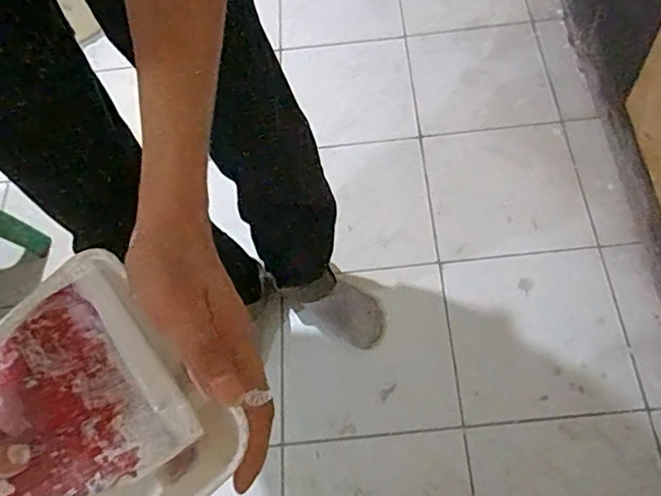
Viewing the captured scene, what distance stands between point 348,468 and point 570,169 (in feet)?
2.25

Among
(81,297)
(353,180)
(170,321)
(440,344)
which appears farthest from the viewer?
(353,180)

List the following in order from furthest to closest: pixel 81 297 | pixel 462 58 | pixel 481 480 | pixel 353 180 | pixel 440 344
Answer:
pixel 462 58 → pixel 353 180 → pixel 440 344 → pixel 481 480 → pixel 81 297

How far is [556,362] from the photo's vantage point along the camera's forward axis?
2.932 ft

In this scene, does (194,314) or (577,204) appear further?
(577,204)

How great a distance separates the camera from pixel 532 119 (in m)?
1.10

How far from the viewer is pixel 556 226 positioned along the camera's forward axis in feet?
3.26

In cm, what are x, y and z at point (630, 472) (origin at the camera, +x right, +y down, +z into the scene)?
(46.2, 34.4, 81.3)

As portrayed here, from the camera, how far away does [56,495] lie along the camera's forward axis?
278 mm

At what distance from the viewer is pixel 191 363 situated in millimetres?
290

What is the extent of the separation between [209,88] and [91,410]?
197 mm

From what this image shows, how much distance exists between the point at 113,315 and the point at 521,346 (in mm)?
752

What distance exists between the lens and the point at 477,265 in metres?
0.98

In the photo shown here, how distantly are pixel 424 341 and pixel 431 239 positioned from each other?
0.640 feet

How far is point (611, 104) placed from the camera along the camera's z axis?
3.403 feet

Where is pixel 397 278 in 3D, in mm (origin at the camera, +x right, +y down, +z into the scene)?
(124, 54, 992)

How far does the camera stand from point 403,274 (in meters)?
0.99

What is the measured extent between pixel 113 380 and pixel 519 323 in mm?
768

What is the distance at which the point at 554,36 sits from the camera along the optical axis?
1.18 m

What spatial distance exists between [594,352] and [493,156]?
42.2 centimetres

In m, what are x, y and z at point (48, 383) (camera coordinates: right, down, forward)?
(-0.148, 0.072, 0.308)

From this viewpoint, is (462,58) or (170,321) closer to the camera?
(170,321)

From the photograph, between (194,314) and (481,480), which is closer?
(194,314)
